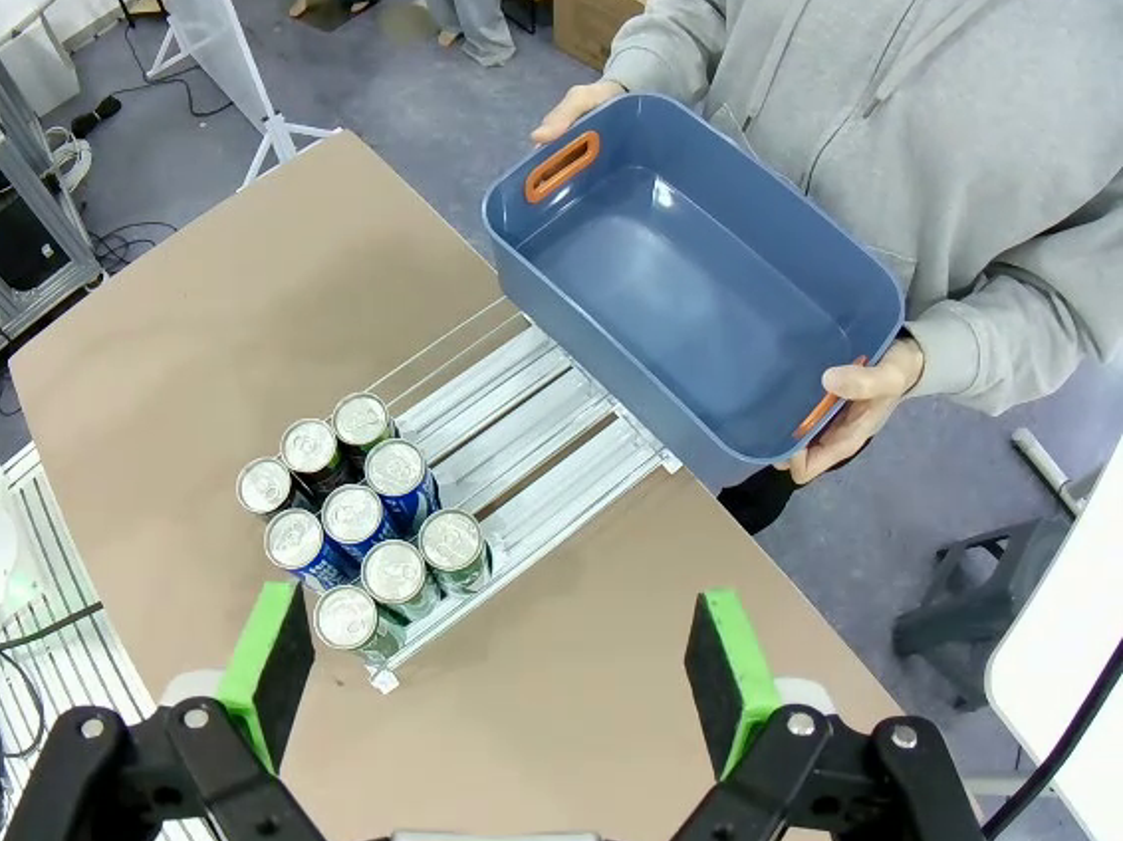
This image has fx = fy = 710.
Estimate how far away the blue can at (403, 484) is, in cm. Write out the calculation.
True size ≈ 4.6 cm
Endpoints: (380, 499), (427, 469)
Size in pixels = √((427 − 380)² + (499 − 469)²) = 56 px
Distance = focal length × true size ÷ size in pixels = 710 × 4.6 ÷ 56 = 58.3 cm
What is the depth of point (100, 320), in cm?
85.8
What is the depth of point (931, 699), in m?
1.378
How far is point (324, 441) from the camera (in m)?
0.627
